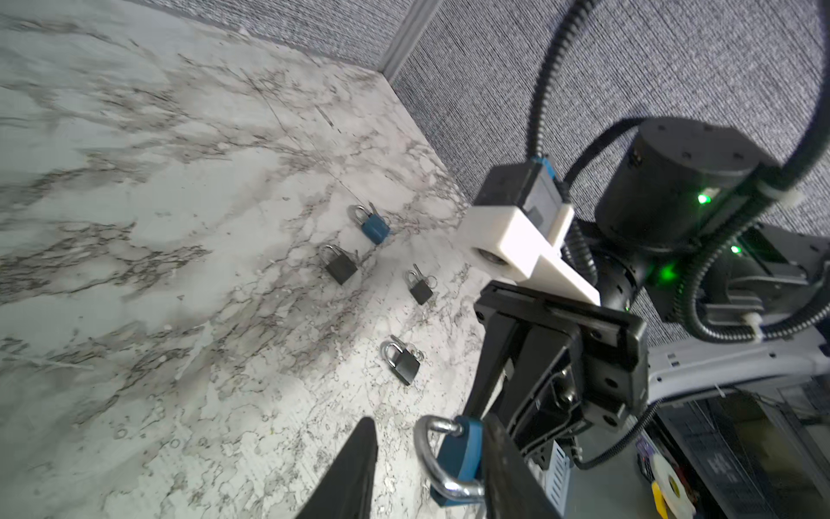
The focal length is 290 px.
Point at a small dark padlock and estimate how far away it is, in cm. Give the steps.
Location: (404, 364)
Opposite edges: (384, 345), (415, 375)
Apparent size = √((415 - 384)² + (375 - 345)²) = 43 px
Actual size ≈ 5.1 cm
Distance from the camera = focal length · actual size / apparent size = 290 · 5.1 / 43 = 34.4 cm
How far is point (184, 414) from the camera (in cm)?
21.5
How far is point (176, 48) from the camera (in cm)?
36.0
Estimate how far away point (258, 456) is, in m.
0.231
